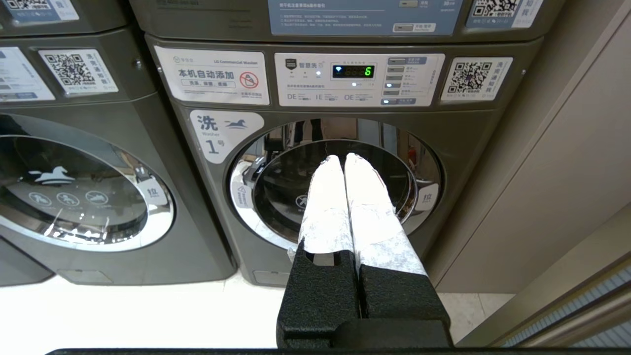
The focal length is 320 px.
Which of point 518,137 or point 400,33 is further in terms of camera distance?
point 518,137

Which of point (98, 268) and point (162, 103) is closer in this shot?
point (162, 103)

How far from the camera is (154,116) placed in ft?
2.22

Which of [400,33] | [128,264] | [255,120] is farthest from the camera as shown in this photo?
[128,264]

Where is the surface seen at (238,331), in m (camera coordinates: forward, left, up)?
(1.150, 0.284, -0.557)

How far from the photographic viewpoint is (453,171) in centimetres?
76.3

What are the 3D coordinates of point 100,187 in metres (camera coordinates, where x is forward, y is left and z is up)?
(0.817, 0.557, -0.027)

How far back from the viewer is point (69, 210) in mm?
883

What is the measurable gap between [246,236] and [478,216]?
2.186ft

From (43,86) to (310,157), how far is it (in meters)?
0.52

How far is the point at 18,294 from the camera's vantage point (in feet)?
4.01

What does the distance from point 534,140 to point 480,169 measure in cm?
16.2

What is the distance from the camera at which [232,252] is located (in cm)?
109.3

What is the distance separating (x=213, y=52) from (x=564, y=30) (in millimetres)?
590

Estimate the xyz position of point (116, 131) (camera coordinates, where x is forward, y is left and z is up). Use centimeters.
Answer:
(68.2, 43.0, 9.6)

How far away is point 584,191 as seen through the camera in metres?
0.77

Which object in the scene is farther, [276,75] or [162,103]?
[162,103]

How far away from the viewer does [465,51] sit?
51.9cm

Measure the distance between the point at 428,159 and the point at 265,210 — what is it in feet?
1.41

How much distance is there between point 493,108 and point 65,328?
5.031 feet

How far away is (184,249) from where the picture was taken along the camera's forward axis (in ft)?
3.46

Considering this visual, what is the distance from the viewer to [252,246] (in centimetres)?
100.9

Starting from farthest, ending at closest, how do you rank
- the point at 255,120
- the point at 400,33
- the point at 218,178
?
the point at 218,178 > the point at 255,120 > the point at 400,33
